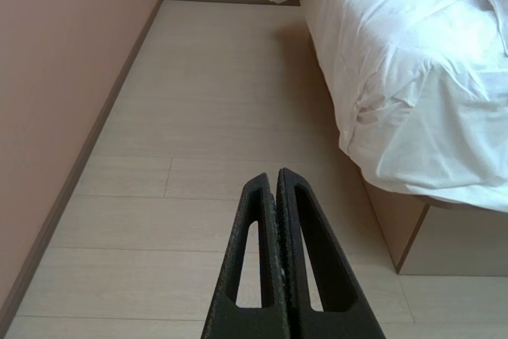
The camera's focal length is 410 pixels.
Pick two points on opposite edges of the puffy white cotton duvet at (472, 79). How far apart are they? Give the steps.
True size ≈ 36.1 cm
Opposite edges: (450, 200), (487, 1)
Apparent size = √((487 − 450)² + (200 − 1)²) = 202 px
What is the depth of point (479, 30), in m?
0.657
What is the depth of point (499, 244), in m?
0.903
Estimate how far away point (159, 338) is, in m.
0.839
